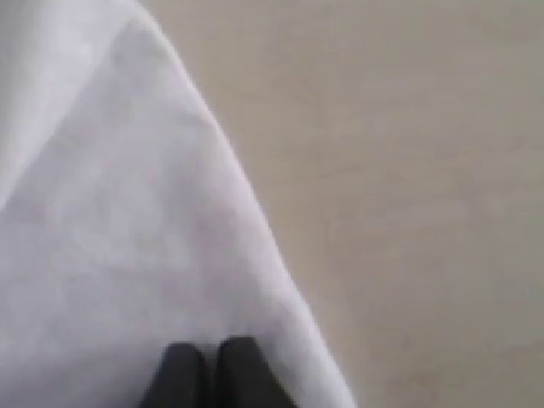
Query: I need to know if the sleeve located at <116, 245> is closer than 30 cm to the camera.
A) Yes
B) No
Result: A
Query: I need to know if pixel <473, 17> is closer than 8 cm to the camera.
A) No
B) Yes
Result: A
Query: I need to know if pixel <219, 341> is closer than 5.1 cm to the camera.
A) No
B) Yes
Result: A
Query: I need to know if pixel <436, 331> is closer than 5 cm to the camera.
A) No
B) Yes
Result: A
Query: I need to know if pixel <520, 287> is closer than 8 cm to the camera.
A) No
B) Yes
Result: A
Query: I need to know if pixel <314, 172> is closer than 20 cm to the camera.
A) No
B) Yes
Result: B
